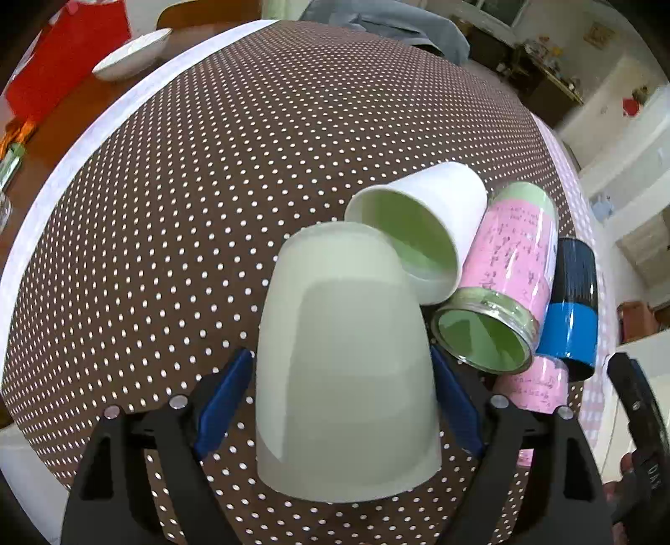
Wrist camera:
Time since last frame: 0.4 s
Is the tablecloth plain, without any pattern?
No, it isn't plain.
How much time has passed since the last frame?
0.4 seconds have passed since the last frame.
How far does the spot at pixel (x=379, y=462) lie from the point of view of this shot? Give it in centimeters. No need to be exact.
7cm.
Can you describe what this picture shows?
A gripper reaches toward a pale green cup on a round table with a brown polka-dot cloth, with several other cups lying nearby and a room in the background.
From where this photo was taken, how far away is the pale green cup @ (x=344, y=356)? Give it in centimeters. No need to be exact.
8cm.
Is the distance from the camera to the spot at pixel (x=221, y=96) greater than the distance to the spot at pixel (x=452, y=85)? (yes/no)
No.
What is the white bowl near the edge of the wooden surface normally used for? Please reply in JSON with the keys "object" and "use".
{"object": "white bowl", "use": "holding or serving food"}
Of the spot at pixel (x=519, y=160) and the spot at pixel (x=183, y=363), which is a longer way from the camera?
The spot at pixel (x=519, y=160).
